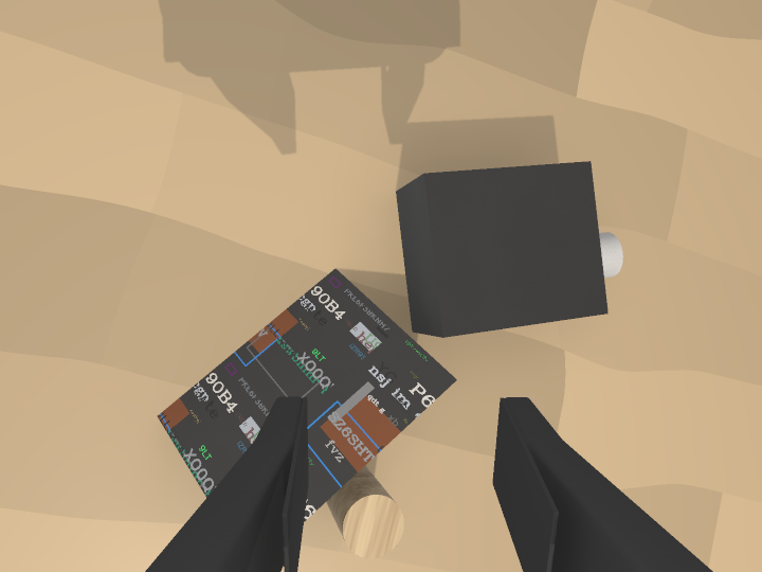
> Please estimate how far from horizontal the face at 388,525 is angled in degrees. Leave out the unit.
0
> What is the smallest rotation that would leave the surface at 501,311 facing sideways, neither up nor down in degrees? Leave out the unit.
90
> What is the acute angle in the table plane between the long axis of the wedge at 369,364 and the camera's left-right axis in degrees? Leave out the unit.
40
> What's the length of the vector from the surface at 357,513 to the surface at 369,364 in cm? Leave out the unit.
5.5
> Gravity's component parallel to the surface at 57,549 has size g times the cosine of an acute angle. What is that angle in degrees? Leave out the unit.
90
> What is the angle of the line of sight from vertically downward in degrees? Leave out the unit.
14
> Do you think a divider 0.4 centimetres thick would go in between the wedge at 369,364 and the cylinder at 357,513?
Yep.
